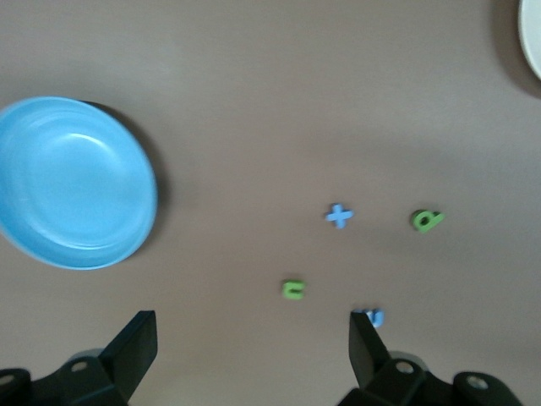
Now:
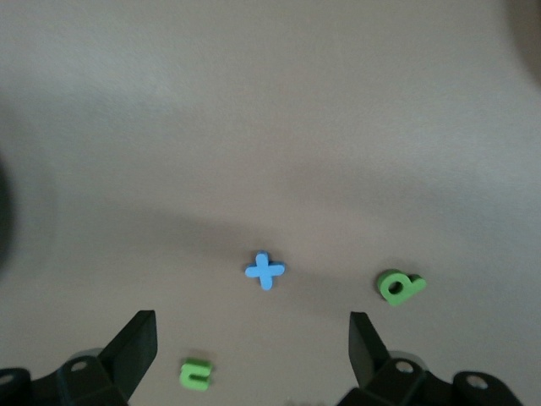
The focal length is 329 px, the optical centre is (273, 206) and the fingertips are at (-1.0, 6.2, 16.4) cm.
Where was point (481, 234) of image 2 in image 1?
[478, 181]
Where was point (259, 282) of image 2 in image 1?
[334, 223]
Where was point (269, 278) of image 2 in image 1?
[342, 220]
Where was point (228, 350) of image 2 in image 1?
[314, 271]
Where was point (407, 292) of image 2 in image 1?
[432, 223]
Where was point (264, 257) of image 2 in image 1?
[338, 207]
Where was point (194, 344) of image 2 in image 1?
[290, 270]
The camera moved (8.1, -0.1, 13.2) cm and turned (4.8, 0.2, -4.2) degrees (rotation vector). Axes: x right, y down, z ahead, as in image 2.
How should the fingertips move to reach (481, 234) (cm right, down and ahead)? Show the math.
Match in image 1: (478, 181)
Lens distortion: small, but the shift is too small to rely on once the turn is undone
Estimated depth ≈ 25.0 cm
Right of the camera ≈ 16.0 cm
Down from the camera ≈ 2.2 cm
From the fingertips = (right, down, depth) - fingertips = (16.0, 2.2, 25.0) - (-1.0, 6.2, 16.4) = (17.0, -4.0, 8.6) cm
Between the fingers? no
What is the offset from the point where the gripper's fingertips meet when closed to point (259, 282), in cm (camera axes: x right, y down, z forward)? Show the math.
Match in image 1: (334, 223)
Lens distortion: small
Without the rotation = (334, 223) rotated by (-4.8, -0.2, 4.2) degrees = (331, 255)
Shift in x = 331 - 259 = 72 px
Pixels from centre = 331 - 273 = 58 px
Depth = (focal length * move right - pixels from centre * move ahead) / shift = (329 * 8.1 - 58 * 13.2) / 72 = (2664.9 - 765.6) / 72 = 1899.3 / 72 = 26.4 cm
Right of the camera = (x - centre x) * depth / focal length = (259 - 273) * 26.4 / 329 = -1.1 cm
Down from the camera = (y - centre y) * depth / focal length = (282 - 206) * 26.4 / 329 = 6.1 cm
From the fingertips = (right, down, depth) - fingertips = (-1.1, 6.1, 26.4) - (-1.0, 6.2, 16.4) = (-0.1, -0.1, 10.0) cm
Between the fingers? no
